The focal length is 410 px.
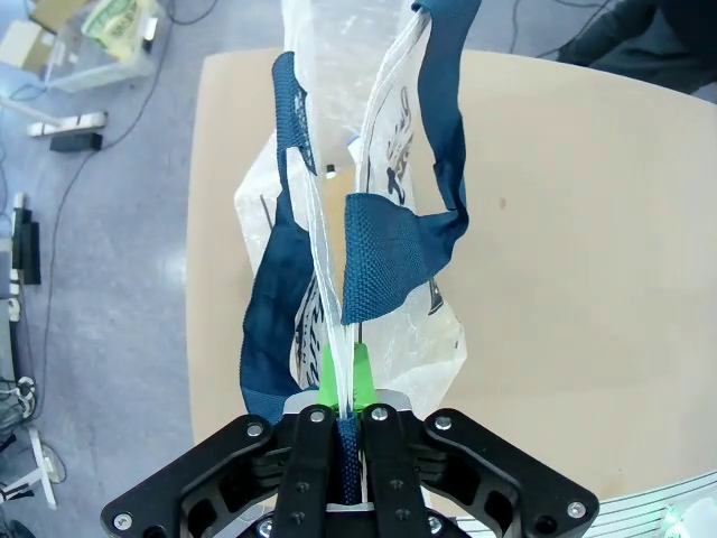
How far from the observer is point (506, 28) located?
1.272m

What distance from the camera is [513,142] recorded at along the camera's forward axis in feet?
1.421

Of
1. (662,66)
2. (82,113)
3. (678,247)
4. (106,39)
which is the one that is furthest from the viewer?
(82,113)

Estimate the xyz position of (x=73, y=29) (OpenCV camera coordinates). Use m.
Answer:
(-1.257, -1.081, 1.228)

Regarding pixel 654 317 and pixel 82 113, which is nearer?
pixel 654 317

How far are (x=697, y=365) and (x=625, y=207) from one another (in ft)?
0.853

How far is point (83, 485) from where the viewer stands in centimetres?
158.3

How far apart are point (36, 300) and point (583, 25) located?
273.7cm

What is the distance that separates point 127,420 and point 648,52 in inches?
88.58

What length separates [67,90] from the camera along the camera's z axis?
137.3cm

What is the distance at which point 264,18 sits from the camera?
1.359 metres

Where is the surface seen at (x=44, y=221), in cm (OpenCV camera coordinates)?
(-148.6, -25.2, 150.4)

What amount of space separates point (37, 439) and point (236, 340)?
214.6cm

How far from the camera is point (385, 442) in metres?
0.098

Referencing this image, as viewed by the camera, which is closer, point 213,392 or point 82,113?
point 213,392

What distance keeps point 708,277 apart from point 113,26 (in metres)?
1.781

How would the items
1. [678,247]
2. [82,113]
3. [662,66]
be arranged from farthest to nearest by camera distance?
[82,113] > [662,66] > [678,247]

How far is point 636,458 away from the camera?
0.434 m

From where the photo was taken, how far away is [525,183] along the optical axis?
43.4 cm

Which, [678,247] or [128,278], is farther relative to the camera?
[128,278]

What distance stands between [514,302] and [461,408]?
14.0 cm

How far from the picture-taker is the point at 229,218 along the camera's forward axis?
1.530 feet

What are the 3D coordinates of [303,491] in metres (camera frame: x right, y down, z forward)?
(-0.012, 0.048, 0.080)
